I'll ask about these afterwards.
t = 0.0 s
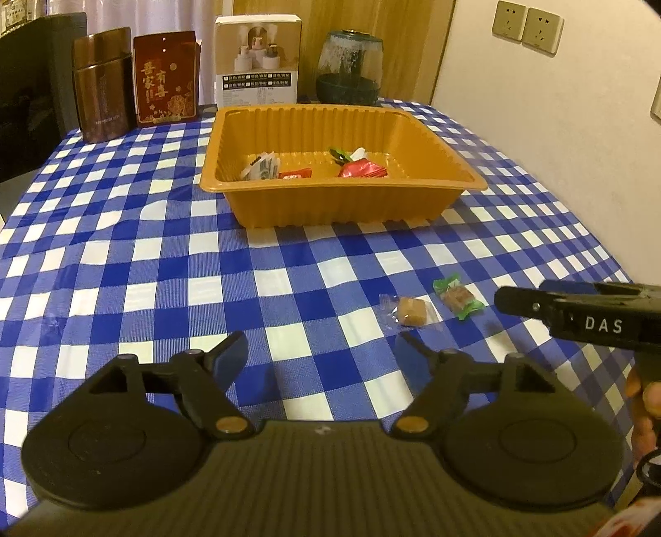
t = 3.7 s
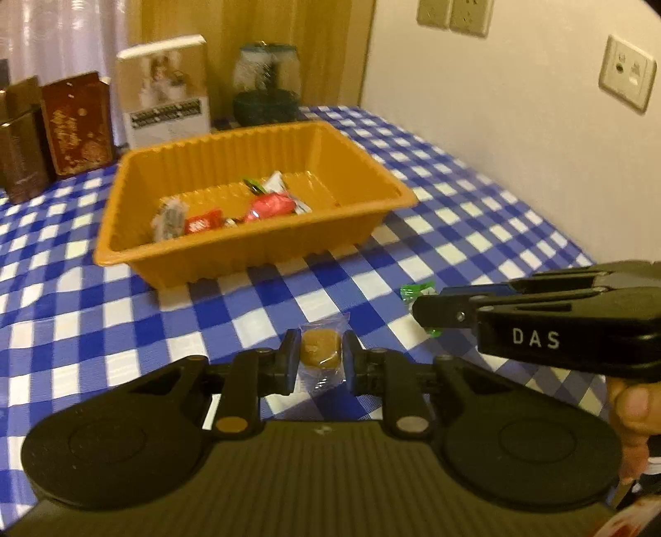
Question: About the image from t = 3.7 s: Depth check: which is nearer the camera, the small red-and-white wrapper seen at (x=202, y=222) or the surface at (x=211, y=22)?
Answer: The nearer one is the small red-and-white wrapper seen at (x=202, y=222).

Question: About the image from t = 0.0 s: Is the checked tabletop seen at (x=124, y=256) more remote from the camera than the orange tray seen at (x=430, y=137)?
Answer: No

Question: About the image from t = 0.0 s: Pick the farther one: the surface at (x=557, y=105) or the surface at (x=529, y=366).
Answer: the surface at (x=557, y=105)

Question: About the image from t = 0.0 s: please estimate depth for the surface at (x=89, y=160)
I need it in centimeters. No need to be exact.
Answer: It's about 36 centimeters away.

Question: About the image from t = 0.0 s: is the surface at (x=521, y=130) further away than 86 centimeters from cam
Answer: No

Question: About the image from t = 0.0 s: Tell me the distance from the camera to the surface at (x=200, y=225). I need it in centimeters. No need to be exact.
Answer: That's 29 centimeters.

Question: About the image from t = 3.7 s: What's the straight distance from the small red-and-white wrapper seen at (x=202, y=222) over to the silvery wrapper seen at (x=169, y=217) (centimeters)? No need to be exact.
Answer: Straight line: 3 centimeters.

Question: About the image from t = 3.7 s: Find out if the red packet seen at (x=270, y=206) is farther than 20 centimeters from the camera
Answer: Yes

